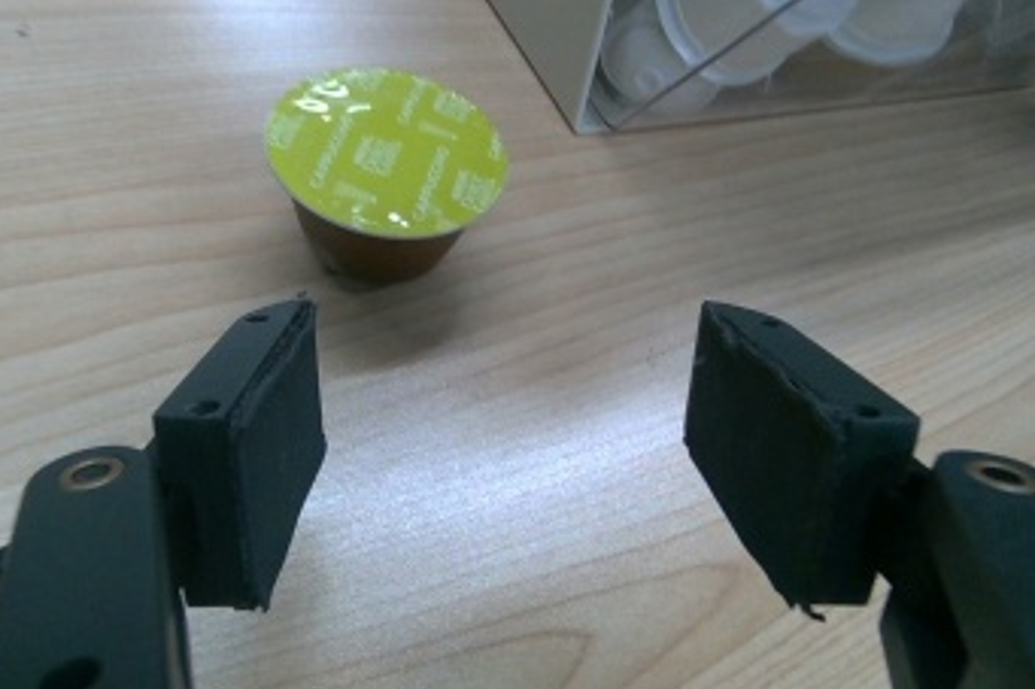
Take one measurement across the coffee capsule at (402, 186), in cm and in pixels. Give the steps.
Physical span ≈ 4.8 cm
Edge pixels: (345, 71), (437, 256)
Span in the image = √((437 − 345)² + (256 − 71)²) = 207 px
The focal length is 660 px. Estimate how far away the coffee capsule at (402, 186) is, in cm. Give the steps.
Depth = focal length × physical span / span in the image = 660 × 4.8 / 207 = 15.3 cm
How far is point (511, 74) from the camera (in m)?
0.228
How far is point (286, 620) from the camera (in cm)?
12.4
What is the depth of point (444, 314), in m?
0.168
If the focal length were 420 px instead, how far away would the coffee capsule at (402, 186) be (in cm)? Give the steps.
Depth = focal length × physical span / span in the image = 420 × 4.8 / 207 = 9.7 cm
